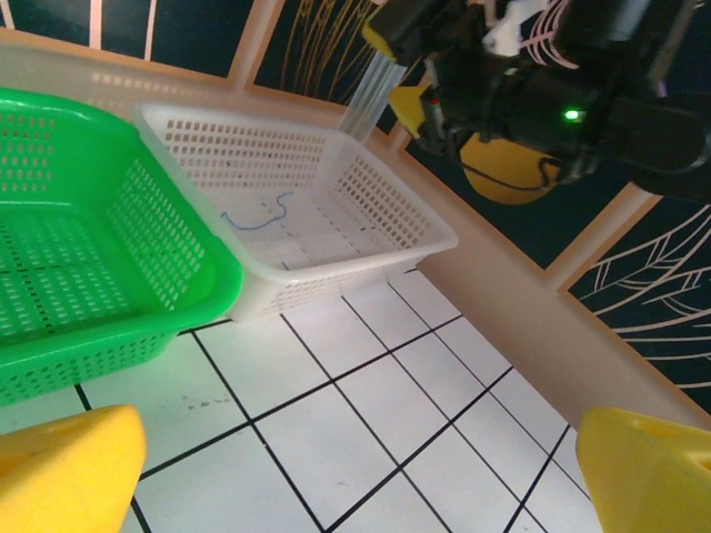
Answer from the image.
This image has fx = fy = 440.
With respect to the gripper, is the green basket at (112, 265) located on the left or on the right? I'd say left.
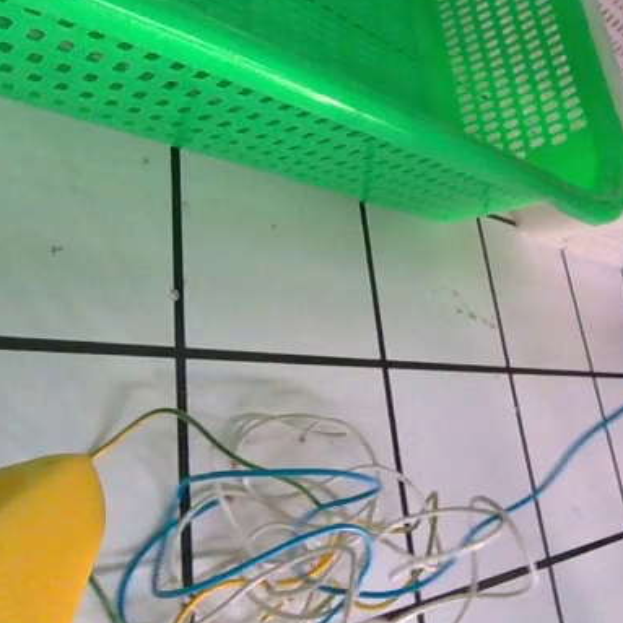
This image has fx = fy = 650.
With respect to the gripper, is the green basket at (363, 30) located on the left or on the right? I'd say left.
